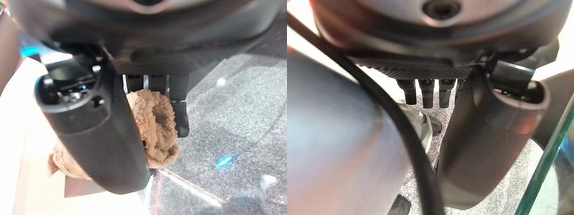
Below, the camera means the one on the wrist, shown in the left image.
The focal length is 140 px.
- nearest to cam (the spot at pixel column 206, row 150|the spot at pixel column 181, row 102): The spot at pixel column 181, row 102.
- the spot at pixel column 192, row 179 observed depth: 49.4 cm.
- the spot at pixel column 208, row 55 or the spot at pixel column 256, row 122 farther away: The spot at pixel column 256, row 122.
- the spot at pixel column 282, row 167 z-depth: 37.7 cm.
